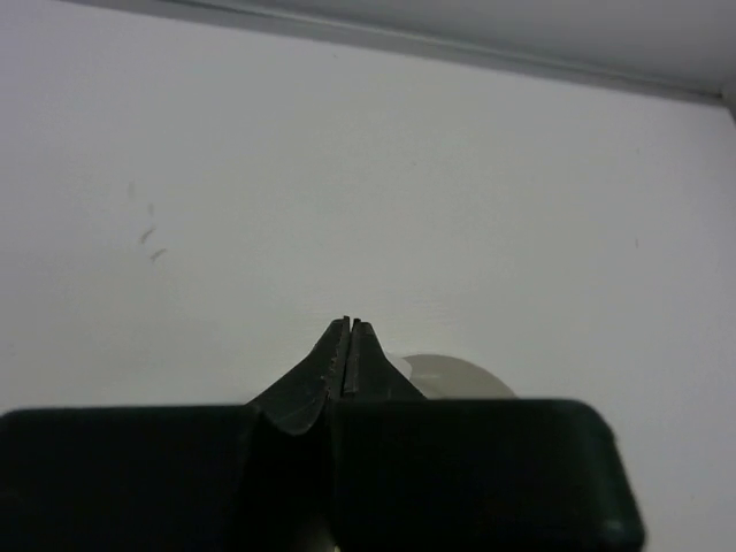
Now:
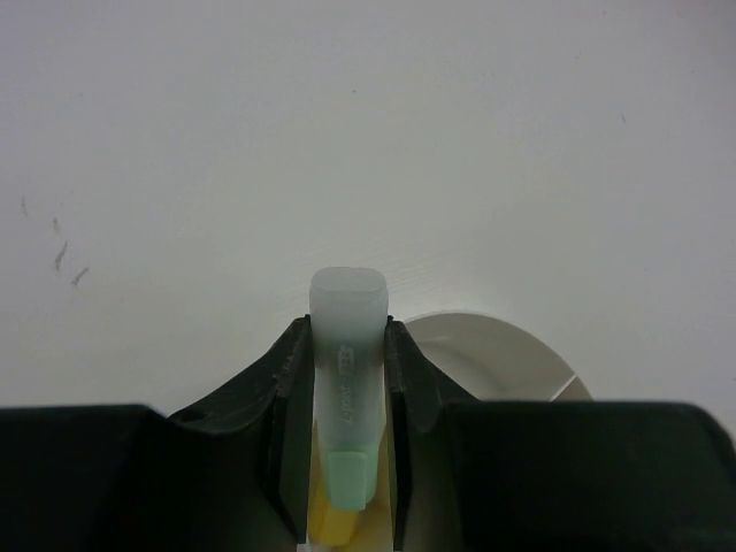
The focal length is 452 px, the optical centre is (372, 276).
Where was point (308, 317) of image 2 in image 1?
[347, 319]
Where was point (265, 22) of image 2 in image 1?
[350, 93]
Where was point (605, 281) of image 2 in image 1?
[583, 371]
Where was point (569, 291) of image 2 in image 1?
[550, 372]
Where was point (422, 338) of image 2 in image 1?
[417, 374]
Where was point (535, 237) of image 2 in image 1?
[531, 319]
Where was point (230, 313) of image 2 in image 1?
[266, 314]
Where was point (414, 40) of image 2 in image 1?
[466, 135]
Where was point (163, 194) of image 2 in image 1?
[238, 207]
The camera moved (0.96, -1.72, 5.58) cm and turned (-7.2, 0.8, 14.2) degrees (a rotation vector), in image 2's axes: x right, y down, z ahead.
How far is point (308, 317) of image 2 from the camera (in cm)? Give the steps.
Same point in image 1: (347, 319)
Lens distortion: small
With the camera's turn undone = (347, 319) rotated by (7.2, -0.8, -14.2) degrees = (345, 268)
Disparity in y = 268 - 317 = -49 px
Pixels from centre = 268 - 276 = -8 px
Depth = (focal length * move down - pixels from centre * move ahead) / disparity = (452 * (-1.72) - (-8) * 5.58) / (-49) = (-777.44 - (-44.64)) / (-49) = -732.8 / (-49) = 15.0 cm
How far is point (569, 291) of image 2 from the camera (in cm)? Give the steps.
Same point in image 1: (550, 372)
Lens distortion: small
With the camera's turn undone = (550, 372) rotated by (7.2, -0.8, -14.2) degrees = (551, 269)
Disparity in y = 269 - 291 = -22 px
Pixels from centre = 269 - 276 = -7 px
Depth = (focal length * move down - pixels from centre * move ahead) / disparity = (452 * (-1.72) - (-7) * 5.58) / (-22) = (-777.44 - (-39.06)) / (-22) = -738.38 / (-22) = 33.6 cm
